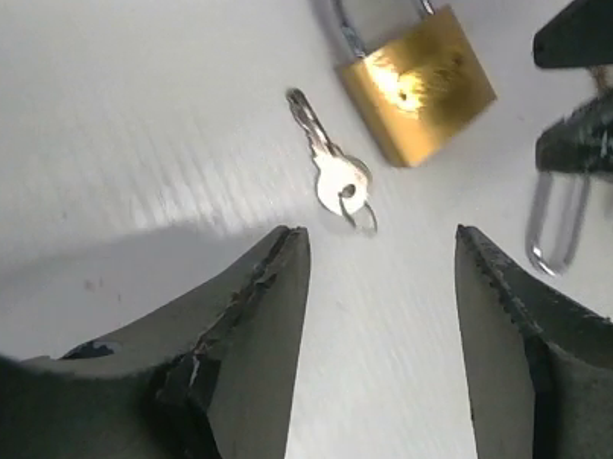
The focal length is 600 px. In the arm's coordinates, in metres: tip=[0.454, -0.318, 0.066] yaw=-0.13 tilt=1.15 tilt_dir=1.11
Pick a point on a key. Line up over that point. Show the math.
Key: pixel (343, 175)
Going straight down, the gripper lands at: (296, 243)
Error right in the image ≈ 0.015 m
Error up in the image ≈ 0.023 m
Image right, in the arm's axes = (cos(yaw), sin(yaw)) = (cos(-0.13), sin(-0.13)) = (0.992, -0.130)
Image up, in the arm's axes = (-sin(yaw), cos(yaw)) = (0.130, 0.992)
Move = error right · image right + error up · image up = 0.015 · (0.992, -0.130) + 0.023 · (0.130, 0.992) = (0.018, 0.021) m
Goal = tip + move = (0.454, -0.318) + (0.018, 0.021) = (0.472, -0.297) m
Distance to move = √(0.018² + 0.021²) = 0.028 m
Already lined up (within 0.02 m)? 0.028 ≥ 0.02, so no
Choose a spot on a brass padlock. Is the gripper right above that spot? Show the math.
Brass padlock: pixel (417, 88)
Going straight down, the gripper lands at: (296, 243)
Error right in the image ≈ 0.033 m
Error up in the image ≈ 0.052 m
Image right, in the arm's axes = (cos(yaw), sin(yaw)) = (cos(-0.13), sin(-0.13)) = (0.992, -0.130)
Image up, in the arm's axes = (-sin(yaw), cos(yaw)) = (0.130, 0.992)
Move = error right · image right + error up · image up = 0.033 · (0.992, -0.130) + 0.052 · (0.130, 0.992) = (0.039, 0.047) m
Goal = tip + move = (0.454, -0.318) + (0.039, 0.047) = (0.493, -0.271) m
Distance to move = √(0.039² + 0.047²) = 0.061 m
Lined up (within 0.02 m)? 0.061 ≥ 0.02, so no
